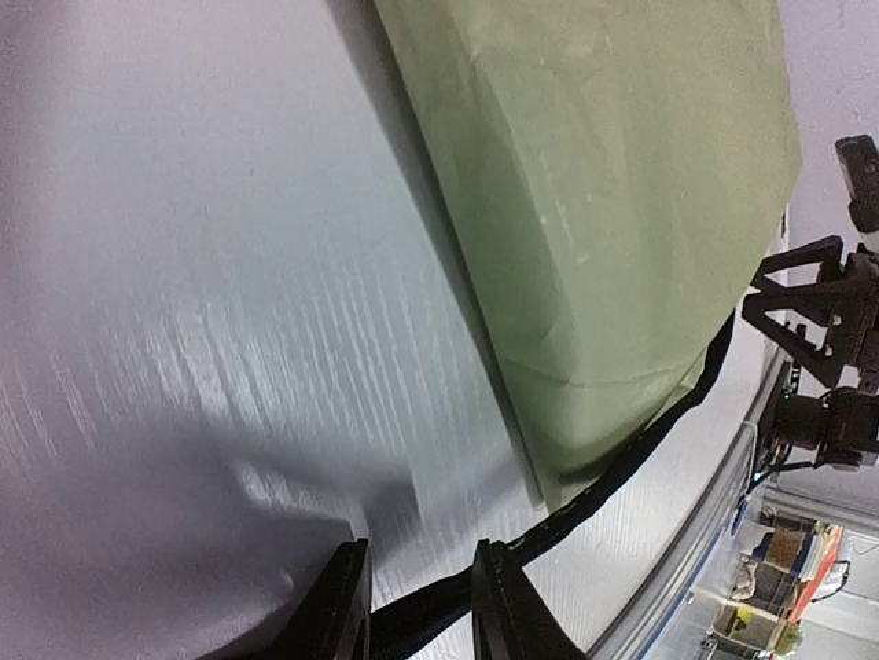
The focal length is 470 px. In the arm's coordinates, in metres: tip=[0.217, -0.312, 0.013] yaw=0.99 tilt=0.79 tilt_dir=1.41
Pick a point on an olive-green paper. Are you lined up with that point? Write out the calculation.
Olive-green paper: pixel (618, 206)
Going straight down, the gripper lands at: (393, 535)
Offset right in the image ≈ 0.035 m
Offset up in the image ≈ 0.076 m
Image right, in the arm's axes = (cos(yaw), sin(yaw)) = (cos(0.99), sin(0.99)) = (0.549, 0.836)
Image up, in the arm's axes = (-sin(yaw), cos(yaw)) = (-0.836, 0.549)
Move = offset right · image right + offset up · image up = 0.035 · (0.549, 0.836) + 0.076 · (-0.836, 0.549) = (-0.044, 0.071) m
New position = tip + move = (0.217, -0.312) + (-0.044, 0.071) = (0.173, -0.241) m
Length of the move = √((-0.044)² + 0.071²) = 0.084 m
Lined up (within 0.02 m)? 0.084 ≥ 0.02, so no
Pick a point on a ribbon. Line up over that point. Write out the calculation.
Ribbon: pixel (646, 440)
Going straight down, the gripper lands at: (393, 535)
Offset right in the image ≈ 0.083 m
Offset up in the image ≈ 0.007 m
Image right, in the arm's axes = (cos(yaw), sin(yaw)) = (cos(0.99), sin(0.99)) = (0.549, 0.836)
Image up, in the arm's axes = (-sin(yaw), cos(yaw)) = (-0.836, 0.549)
Move = offset right · image right + offset up · image up = 0.083 · (0.549, 0.836) + 0.007 · (-0.836, 0.549) = (0.040, 0.073) m
New position = tip + move = (0.217, -0.312) + (0.040, 0.073) = (0.257, -0.239) m
Length of the move = √(0.040² + 0.073²) = 0.083 m
Lined up to begin with (within 0.02 m)? 0.083 ≥ 0.02, so no
